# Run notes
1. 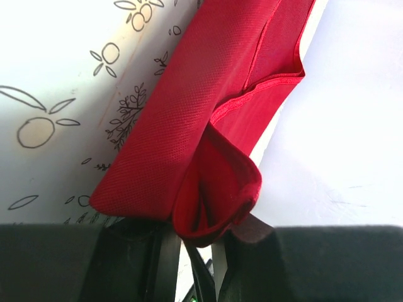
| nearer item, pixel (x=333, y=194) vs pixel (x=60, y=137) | pixel (x=60, y=137) |
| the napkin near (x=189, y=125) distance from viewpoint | 8.2 centimeters |
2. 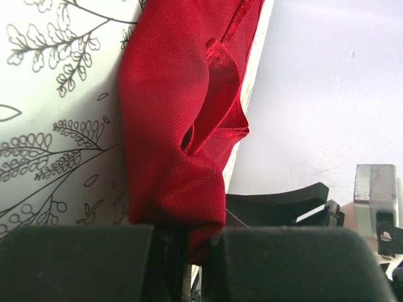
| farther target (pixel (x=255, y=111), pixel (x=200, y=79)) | pixel (x=255, y=111) |
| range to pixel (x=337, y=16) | 40.9 centimeters |
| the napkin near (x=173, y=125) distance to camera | 7.7 centimeters |
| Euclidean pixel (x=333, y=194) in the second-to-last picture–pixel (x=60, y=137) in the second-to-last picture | 59.1 centimeters |
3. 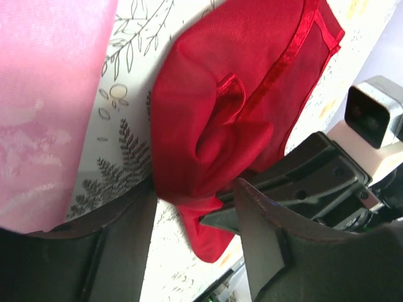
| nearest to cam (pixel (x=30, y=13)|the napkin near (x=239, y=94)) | pixel (x=30, y=13) |
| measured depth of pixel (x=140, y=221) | 11.5 centimeters |
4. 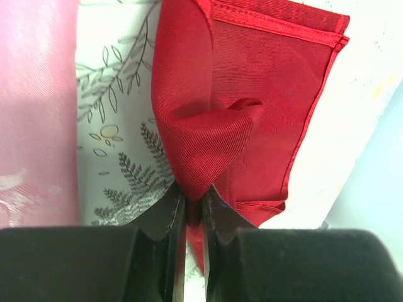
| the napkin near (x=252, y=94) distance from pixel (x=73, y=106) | 11.3 centimeters |
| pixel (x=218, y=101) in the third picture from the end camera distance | 13.1 centimeters |
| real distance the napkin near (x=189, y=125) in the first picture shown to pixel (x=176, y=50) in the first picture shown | 2.8 centimeters |
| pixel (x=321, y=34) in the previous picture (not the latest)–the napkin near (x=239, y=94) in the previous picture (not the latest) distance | 12.1 centimeters |
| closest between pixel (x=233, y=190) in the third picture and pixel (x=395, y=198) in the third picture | pixel (x=233, y=190) in the third picture |
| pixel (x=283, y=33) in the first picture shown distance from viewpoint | 19.9 centimeters |
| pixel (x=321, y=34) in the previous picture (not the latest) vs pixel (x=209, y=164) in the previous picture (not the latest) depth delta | 8.1 centimeters |
